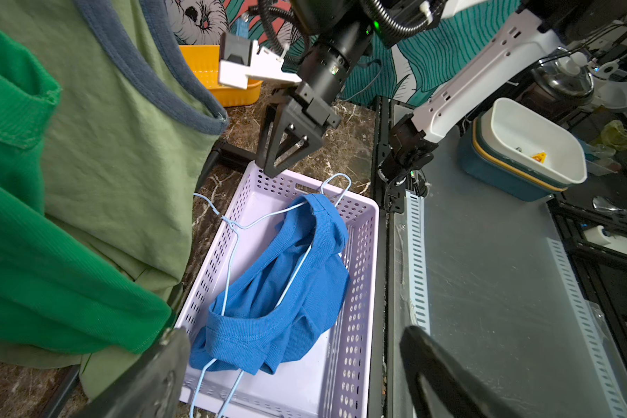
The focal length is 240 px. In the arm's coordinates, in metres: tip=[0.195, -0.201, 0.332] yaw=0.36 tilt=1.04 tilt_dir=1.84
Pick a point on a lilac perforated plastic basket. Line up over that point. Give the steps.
Lilac perforated plastic basket: at (317, 386)
Going straight down, the gripper lands at: (264, 355)
Offset right in the image ≈ 0.087 m
Offset up in the image ≈ -0.037 m
Image right, in the arm's axes = (cos(yaw), sin(yaw)) = (cos(0.36), sin(0.36)) = (0.936, 0.352)
Image up, in the arm's axes = (-sin(yaw), cos(yaw)) = (-0.352, 0.936)
Move = offset right × image right + offset up × image up = 0.087 × (0.936, 0.352) + (-0.037) × (-0.352, 0.936) = (0.094, -0.004) m
Goal = tip + move = (0.195, -0.201) + (0.094, -0.004) = (0.289, -0.205) m
Distance to move = √(0.094² + (-0.004)²) = 0.094 m
Lined up before the move (within 0.02 m)? 0.094 ≥ 0.02, so no
